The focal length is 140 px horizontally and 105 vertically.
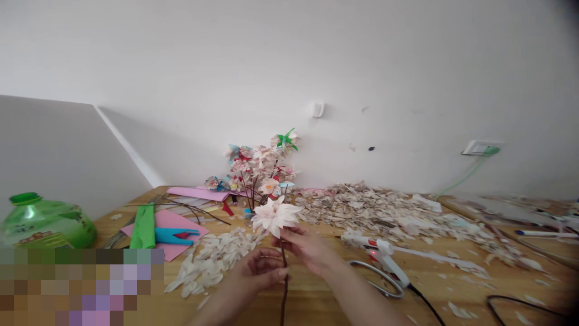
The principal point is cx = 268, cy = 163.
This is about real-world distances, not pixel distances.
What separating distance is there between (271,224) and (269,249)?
0.070 metres

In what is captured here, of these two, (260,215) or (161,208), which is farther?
(161,208)

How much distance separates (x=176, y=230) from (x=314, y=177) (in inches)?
20.37

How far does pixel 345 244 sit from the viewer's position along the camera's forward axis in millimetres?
348

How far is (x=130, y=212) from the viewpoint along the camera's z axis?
1.497 ft

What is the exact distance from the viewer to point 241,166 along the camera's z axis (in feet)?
1.637

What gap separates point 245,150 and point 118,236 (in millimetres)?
466

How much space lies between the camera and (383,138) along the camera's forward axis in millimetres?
538

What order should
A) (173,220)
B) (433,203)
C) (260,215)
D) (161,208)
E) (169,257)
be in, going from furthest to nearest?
(433,203), (161,208), (173,220), (169,257), (260,215)

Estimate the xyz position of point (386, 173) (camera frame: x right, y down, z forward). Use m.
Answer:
(0.494, 0.058, 0.601)

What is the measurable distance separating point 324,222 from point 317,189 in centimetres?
21.4

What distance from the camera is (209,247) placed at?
346mm

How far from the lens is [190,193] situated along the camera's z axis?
0.575m

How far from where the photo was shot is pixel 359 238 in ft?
1.058

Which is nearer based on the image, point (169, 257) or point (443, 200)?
point (169, 257)

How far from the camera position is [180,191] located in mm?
586

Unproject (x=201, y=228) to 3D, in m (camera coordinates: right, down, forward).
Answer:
(-0.190, 0.244, 0.406)

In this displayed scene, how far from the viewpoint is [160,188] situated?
62.6 centimetres

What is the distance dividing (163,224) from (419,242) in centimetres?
70.0

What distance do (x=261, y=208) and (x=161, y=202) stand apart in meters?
0.458

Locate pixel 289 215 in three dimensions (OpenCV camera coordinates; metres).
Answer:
(0.034, 0.116, 0.240)

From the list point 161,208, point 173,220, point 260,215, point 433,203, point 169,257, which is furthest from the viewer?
point 433,203
